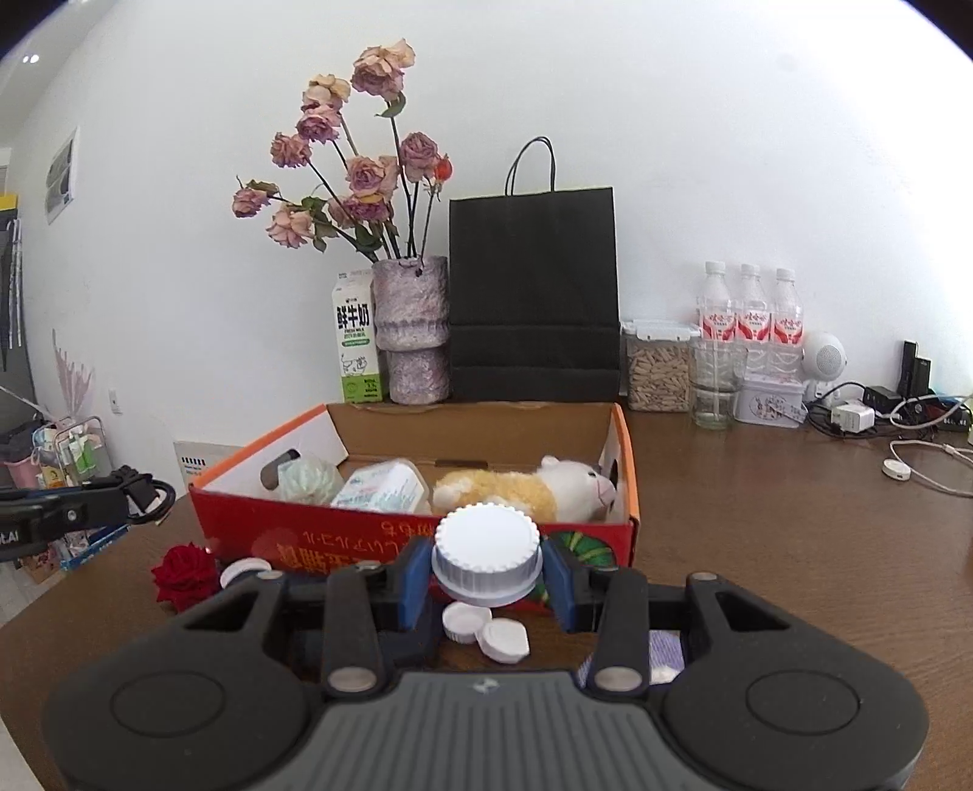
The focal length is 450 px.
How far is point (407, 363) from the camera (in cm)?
72.6
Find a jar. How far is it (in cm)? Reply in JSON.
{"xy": [660, 365], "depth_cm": 61.2}
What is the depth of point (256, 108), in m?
0.726
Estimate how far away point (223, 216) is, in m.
0.846
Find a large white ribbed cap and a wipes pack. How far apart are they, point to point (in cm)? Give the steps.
Large white ribbed cap: at (487, 554), depth ~ 13.6 cm
Wipes pack: at (384, 487), depth ~ 31.0 cm
Gap in the image plane ~ 7.2 cm
Depth gap = 31.0 - 13.6 = 17.4 cm
Distance = sqrt(gap in the image plane**2 + depth gap**2) = sqrt(7.2**2 + 17.4**2) = 18.8 cm
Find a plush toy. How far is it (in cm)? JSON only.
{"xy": [523, 487], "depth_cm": 30.7}
